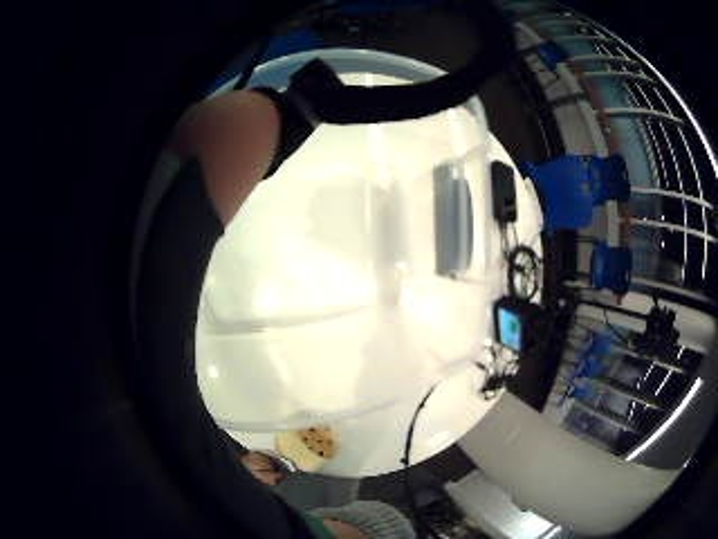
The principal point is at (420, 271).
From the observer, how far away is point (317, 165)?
0.210m

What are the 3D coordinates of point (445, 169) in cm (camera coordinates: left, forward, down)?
(-3.3, 22.0, -13.6)

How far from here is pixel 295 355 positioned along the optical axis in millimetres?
220

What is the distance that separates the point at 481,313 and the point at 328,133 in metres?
0.428

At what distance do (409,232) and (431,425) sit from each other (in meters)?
0.508

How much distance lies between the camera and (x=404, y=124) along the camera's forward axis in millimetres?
246

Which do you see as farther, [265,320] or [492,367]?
[492,367]

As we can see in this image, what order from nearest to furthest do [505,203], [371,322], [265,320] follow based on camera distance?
[265,320]
[371,322]
[505,203]

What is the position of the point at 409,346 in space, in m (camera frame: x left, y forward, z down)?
(0.021, 0.319, 0.137)

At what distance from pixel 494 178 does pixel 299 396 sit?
600 mm

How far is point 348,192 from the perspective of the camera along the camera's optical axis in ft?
0.786

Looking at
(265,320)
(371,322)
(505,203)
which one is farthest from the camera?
(505,203)

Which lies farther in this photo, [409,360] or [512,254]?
[512,254]

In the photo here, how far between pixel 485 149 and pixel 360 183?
18.1 cm

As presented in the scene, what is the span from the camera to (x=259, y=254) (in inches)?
7.37

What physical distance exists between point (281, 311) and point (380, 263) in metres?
0.169

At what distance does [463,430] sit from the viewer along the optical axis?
486 mm

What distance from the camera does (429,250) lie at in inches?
11.46

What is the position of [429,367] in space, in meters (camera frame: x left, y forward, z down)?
(-0.018, 0.346, 0.196)

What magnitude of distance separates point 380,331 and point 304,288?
13.8cm

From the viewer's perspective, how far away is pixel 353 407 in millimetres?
272

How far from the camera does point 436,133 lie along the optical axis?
0.219m
